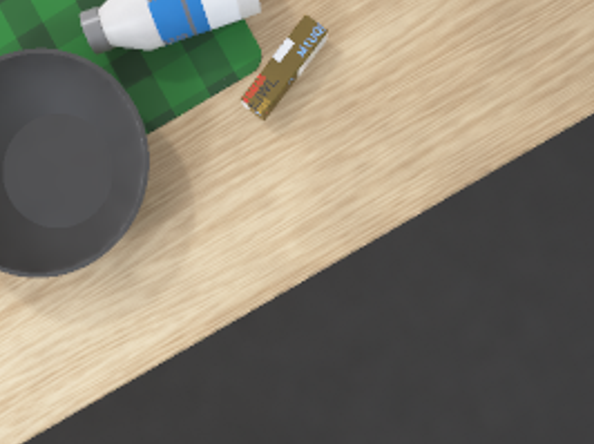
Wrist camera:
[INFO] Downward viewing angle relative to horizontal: 86 degrees
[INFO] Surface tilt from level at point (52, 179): 0 degrees
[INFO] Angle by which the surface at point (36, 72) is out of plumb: 41 degrees
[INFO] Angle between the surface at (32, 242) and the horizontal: 39 degrees
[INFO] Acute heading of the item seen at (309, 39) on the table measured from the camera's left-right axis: 52 degrees
